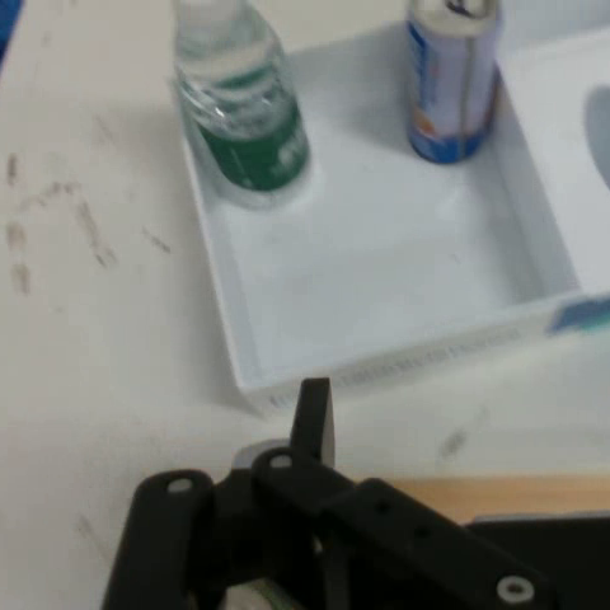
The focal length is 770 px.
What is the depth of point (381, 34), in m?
0.47
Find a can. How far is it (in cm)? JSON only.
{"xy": [453, 76], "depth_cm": 43.1}
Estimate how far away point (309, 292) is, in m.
0.50
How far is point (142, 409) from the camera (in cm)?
48.1
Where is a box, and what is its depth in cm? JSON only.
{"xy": [386, 275], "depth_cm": 50.1}
